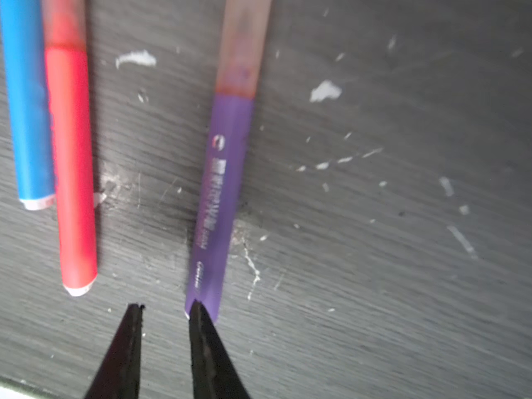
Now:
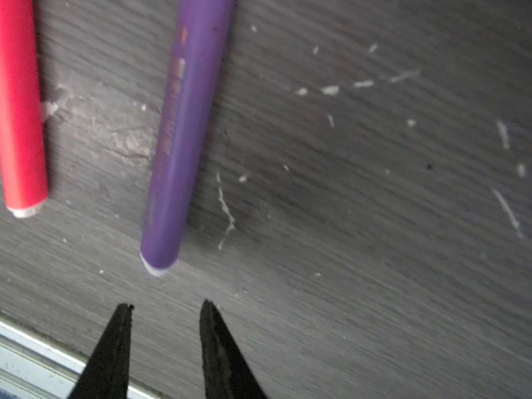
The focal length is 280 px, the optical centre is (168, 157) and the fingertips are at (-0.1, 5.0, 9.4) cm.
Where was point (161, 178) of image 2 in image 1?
[203, 248]
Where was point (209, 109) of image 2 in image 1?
[238, 191]
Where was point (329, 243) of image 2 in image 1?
[337, 282]
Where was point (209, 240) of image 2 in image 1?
[239, 292]
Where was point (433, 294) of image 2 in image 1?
[423, 313]
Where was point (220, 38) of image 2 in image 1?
[245, 143]
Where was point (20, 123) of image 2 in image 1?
[80, 215]
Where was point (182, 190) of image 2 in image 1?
[222, 256]
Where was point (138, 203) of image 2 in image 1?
[177, 268]
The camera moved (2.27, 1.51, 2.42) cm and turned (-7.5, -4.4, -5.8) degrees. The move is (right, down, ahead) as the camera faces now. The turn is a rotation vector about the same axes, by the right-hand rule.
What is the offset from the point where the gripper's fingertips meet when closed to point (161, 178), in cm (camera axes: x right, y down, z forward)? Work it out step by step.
Match in image 1: (203, 248)
Lens distortion: small
Without the rotation = (203, 248) rotated by (7.5, 4.4, 5.8) degrees = (216, 214)
Shift in x = 216 - 161 = 55 px
Pixels from centre = 216 - 168 = 48 px
Depth = (focal length * move right - pixels from centre * move ahead) / shift = (280 * 2.27 - 48 * 2.42) / 55 = (635.6 - 116.16) / 55 = 519.44 / 55 = 9.4 cm
Right of the camera = (x - centre x) * depth / focal length = (161 - 168) * 9.4 / 280 = -0.2 cm
Down from the camera = (y - centre y) * depth / focal length = (178 - 157) * 9.4 / 280 = 0.7 cm
Offset = (right, down, depth) - fingertips = (-0.2, 0.7, 9.4) - (-0.1, 5.0, 9.4) = (-0.1, -4.3, 0.0) cm
Is that point where the fingertips would close? no
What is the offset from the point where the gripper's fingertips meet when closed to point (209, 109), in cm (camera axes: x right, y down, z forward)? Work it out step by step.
Match in image 1: (238, 191)
Lens distortion: small, but non-square pixels can throw off triangulation
Depth ≈ 8.8 cm
Right of the camera = (x - centre x) * depth / focal length = (209 - 168) * 8.8 / 280 = 1.3 cm
Down from the camera = (y - centre y) * depth / focal length = (109 - 157) * 8.8 / 280 = -1.5 cm
Offset = (right, down, depth) - fingertips = (1.3, -1.5, 8.8) - (-0.1, 5.0, 9.4) = (1.4, -6.5, -0.6) cm
Is that point where the fingertips would close? no
